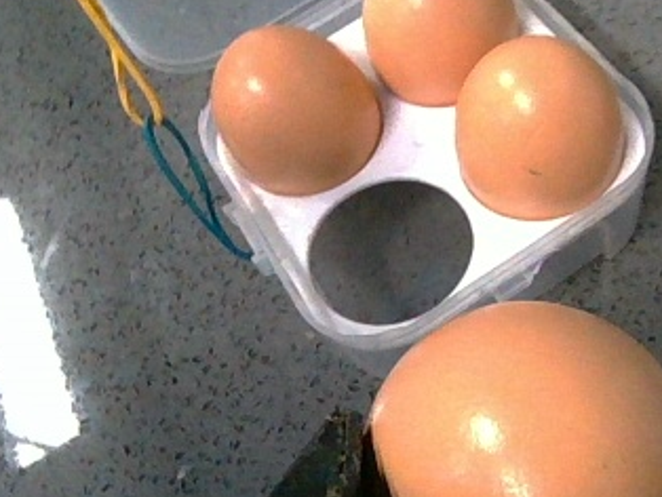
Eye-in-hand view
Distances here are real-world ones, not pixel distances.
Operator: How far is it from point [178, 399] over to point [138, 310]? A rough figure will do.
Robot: 0.03m.
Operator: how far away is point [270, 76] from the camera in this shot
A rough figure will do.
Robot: 0.21m.
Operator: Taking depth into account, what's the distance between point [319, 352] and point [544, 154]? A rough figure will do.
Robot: 0.09m.
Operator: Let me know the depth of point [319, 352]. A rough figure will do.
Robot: 0.24m.
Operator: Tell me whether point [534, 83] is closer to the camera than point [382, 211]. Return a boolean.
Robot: True
